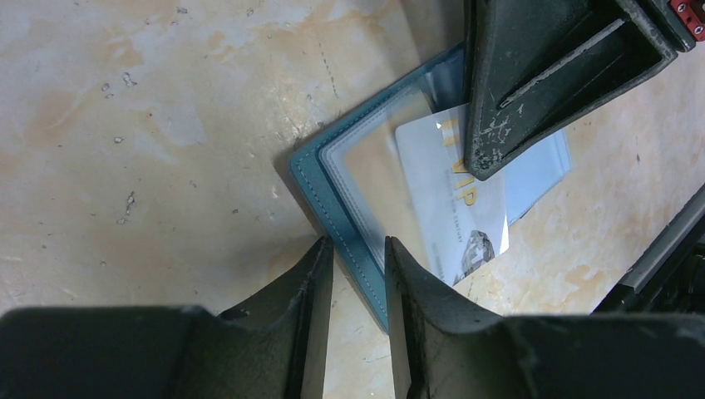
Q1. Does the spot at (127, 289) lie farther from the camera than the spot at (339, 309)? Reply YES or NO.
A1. NO

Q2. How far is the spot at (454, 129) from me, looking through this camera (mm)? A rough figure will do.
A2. I'd say 163 mm.

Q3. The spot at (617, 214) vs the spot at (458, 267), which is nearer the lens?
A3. That would be the spot at (458, 267).

